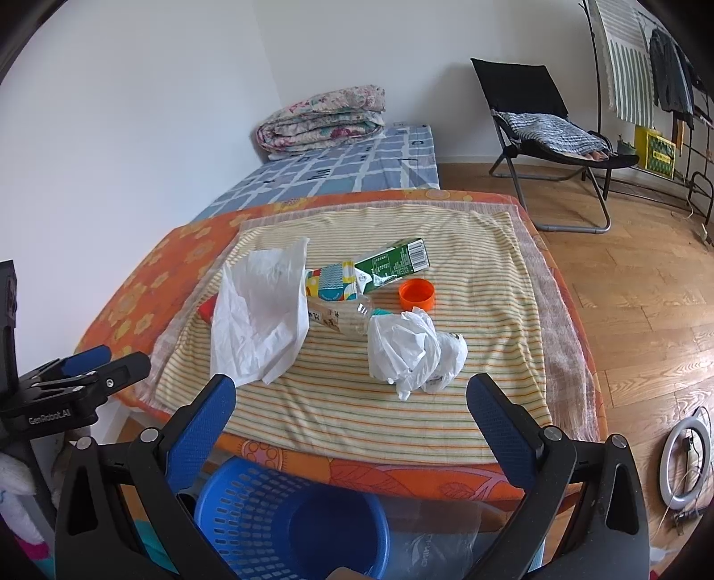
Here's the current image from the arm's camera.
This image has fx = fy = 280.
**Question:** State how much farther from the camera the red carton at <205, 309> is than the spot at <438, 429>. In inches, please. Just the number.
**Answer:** 5.2

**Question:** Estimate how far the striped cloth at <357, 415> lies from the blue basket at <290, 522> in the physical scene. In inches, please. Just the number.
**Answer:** 15.2

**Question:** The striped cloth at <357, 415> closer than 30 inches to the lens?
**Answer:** yep

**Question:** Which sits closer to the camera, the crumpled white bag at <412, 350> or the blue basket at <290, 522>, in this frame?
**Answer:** crumpled white bag

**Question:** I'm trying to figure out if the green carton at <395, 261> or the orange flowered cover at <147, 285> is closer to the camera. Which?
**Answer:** green carton

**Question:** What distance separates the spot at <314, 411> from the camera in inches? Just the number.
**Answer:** 10.9

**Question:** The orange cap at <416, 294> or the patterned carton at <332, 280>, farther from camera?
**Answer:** orange cap

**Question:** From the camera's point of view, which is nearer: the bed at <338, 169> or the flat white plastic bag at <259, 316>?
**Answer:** flat white plastic bag

